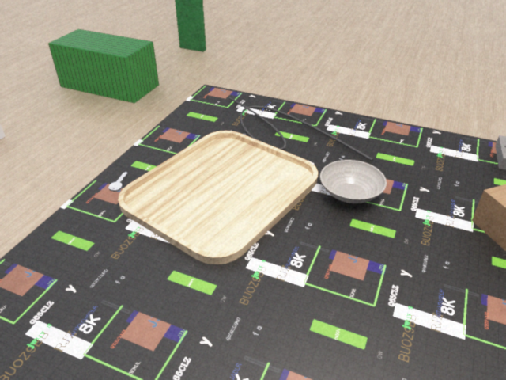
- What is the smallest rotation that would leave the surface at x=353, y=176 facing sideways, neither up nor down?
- ~50 degrees.
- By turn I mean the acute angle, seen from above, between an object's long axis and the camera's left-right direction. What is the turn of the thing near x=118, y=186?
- ~77 degrees.
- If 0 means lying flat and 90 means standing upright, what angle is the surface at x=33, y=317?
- ~0 degrees.
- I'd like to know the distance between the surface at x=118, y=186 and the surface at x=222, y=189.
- ~18 centimeters.
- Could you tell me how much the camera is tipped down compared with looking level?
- ~38 degrees.
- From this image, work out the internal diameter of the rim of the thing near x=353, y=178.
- ~10 centimeters.
